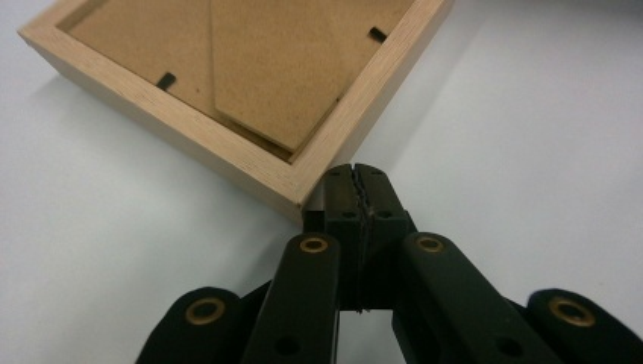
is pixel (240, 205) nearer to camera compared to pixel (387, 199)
Nope.
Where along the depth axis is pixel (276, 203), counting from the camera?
9.6 cm.
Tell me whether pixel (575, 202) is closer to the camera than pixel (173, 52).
Nope.
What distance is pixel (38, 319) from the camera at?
10.5 cm.
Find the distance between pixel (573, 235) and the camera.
11.9 cm.
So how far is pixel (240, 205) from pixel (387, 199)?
6.2 cm.
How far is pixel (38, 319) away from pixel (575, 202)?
19.1 cm.
